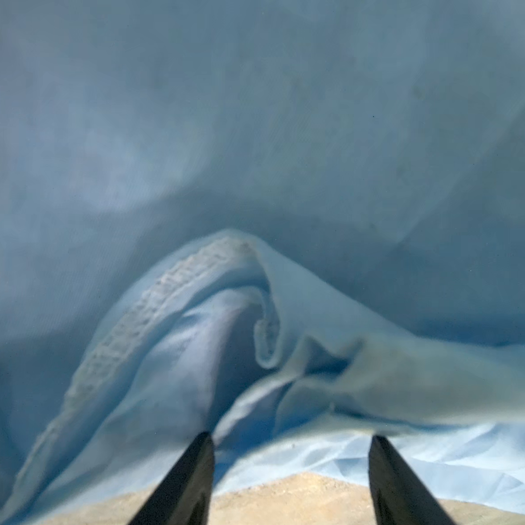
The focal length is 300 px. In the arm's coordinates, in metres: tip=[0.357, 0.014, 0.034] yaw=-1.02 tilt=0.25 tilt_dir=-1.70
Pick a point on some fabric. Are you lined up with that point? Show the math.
Fabric: at (458, 168)
Where the gripper would land: (274, 375)
Error right in the image ≈ 0.051 m
Error up in the image ≈ 0.072 m
Image right, in the arm's axes = (cos(yaw), sin(yaw)) = (cos(-1.02), sin(-1.02)) = (0.523, -0.852)
Image up, in the arm's axes = (-sin(yaw), cos(yaw)) = (0.852, 0.523)
Move = error right * image right + error up * image up = 0.051 * (0.523, -0.852) + 0.072 * (0.852, 0.523) = (0.088, -0.006) m
Goal = tip + move = (0.357, 0.014) + (0.088, -0.006) = (0.445, 0.008) m
Length of the move = sqrt(0.088^2 + (-0.006)^2) = 0.088 m
Lined up (within 0.02 m)? 0.088 >= 0.02, so no
